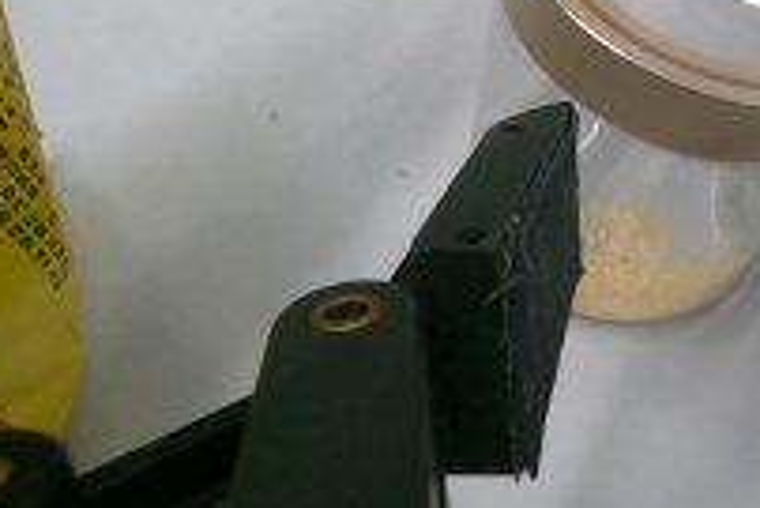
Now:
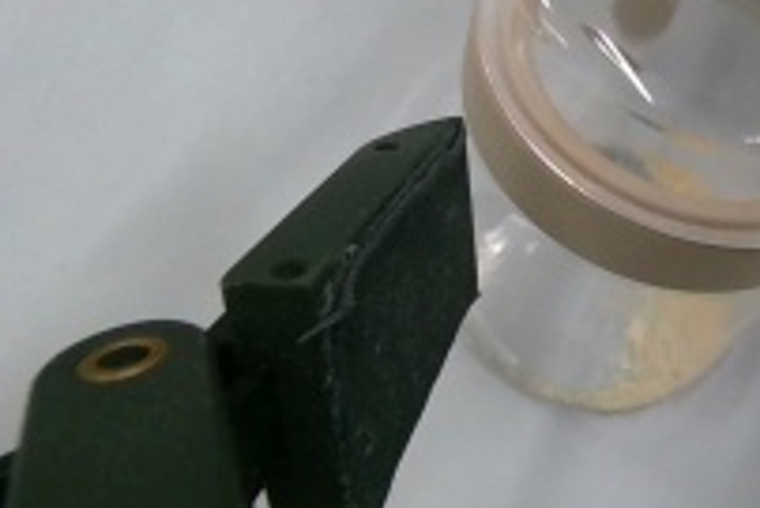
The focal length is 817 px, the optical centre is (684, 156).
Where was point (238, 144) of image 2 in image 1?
out of view
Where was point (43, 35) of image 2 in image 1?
out of view
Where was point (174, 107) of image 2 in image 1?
out of view
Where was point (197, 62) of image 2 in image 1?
out of view
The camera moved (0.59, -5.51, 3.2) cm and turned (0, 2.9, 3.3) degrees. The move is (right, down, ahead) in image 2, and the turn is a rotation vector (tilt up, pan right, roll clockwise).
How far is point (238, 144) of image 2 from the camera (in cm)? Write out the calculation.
Same point in image 1: out of view, so can't triangulate
Depth ≈ 20.6 cm
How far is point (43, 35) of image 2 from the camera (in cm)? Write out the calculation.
Same point in image 1: out of view, so can't triangulate
Depth ≈ 20.6 cm
